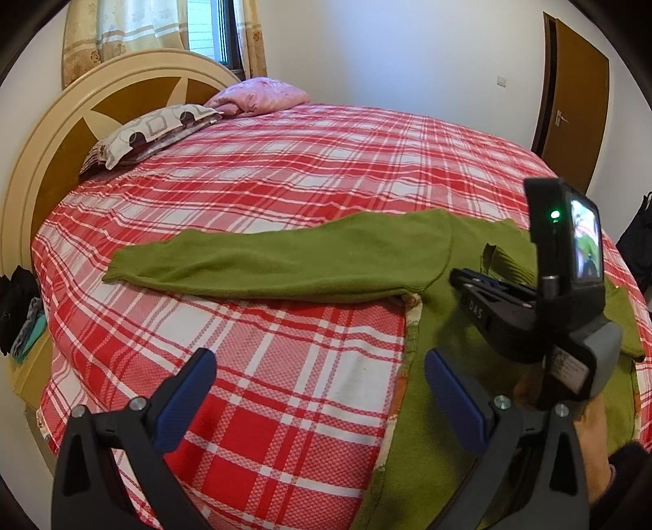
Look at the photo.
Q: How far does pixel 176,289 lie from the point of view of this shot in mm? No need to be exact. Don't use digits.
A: two hundred twenty-two millimetres
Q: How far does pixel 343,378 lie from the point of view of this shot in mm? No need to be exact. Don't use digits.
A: one hundred seventy-one millimetres
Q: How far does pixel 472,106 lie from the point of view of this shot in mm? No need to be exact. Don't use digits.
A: one thousand four hundred sixty-seven millimetres
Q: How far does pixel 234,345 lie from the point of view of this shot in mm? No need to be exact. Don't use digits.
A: one hundred eighty-six millimetres
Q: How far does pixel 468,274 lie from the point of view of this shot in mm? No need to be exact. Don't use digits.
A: one hundred eighty-nine millimetres
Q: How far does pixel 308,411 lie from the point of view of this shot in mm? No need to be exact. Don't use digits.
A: one hundred fifty-three millimetres
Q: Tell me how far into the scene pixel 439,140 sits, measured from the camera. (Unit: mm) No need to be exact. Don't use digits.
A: six hundred fifty-six millimetres
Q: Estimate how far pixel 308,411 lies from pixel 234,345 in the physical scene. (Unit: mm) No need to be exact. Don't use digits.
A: seventy-eight millimetres
